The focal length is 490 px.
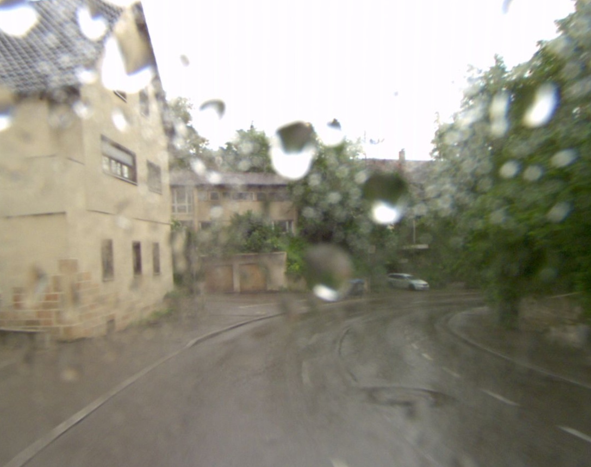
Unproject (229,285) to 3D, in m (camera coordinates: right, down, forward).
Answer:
(-5.46, 4.13, 39.10)

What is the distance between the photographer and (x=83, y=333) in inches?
478

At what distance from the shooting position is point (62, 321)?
37.8 ft

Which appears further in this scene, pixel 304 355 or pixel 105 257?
pixel 105 257

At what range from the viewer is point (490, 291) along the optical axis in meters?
18.9

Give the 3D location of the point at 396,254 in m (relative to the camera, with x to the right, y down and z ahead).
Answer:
(8.28, 1.97, 45.26)

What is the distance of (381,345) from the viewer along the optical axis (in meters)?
13.6

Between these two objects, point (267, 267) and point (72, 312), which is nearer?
point (72, 312)

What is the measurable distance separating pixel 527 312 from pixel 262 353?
902 centimetres

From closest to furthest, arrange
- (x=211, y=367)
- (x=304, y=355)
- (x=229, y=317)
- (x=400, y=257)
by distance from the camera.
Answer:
(x=211, y=367)
(x=304, y=355)
(x=229, y=317)
(x=400, y=257)

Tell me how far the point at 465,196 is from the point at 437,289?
31.4m

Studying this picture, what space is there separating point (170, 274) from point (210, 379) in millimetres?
12975

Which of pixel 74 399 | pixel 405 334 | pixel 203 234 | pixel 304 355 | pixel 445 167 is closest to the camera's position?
pixel 74 399

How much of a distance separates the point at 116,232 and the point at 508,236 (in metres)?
10.7

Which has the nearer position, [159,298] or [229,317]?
[159,298]

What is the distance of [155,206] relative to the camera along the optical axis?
1908 centimetres

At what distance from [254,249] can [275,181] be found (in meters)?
10.6

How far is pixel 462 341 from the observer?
578 inches

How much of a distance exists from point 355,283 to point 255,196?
14.7m

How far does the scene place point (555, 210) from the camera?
362 inches

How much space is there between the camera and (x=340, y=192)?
47294 millimetres

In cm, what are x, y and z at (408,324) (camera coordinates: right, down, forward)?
(422, 358, 2001)

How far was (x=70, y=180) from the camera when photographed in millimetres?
11994
